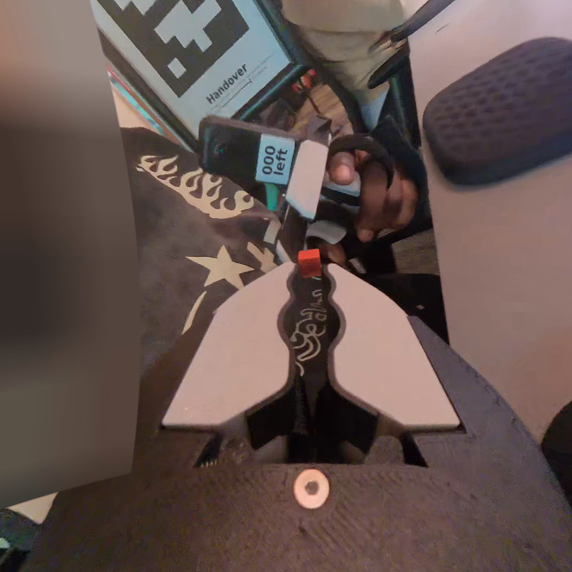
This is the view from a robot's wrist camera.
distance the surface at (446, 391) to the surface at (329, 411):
5.3 inches
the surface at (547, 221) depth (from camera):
6.4 inches
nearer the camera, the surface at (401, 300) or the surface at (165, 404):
the surface at (165, 404)
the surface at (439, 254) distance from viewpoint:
7.9 inches
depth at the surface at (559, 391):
4.6 inches
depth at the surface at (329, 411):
7.5 inches
